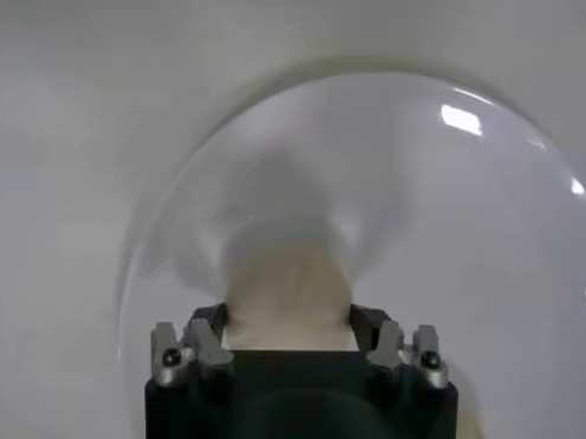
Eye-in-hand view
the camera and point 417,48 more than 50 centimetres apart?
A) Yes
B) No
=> B
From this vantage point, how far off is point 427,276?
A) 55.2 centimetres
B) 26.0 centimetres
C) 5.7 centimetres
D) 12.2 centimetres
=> B
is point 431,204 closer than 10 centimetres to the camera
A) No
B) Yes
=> A
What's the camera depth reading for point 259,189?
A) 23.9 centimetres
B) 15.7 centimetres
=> A
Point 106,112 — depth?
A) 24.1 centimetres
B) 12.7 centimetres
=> A
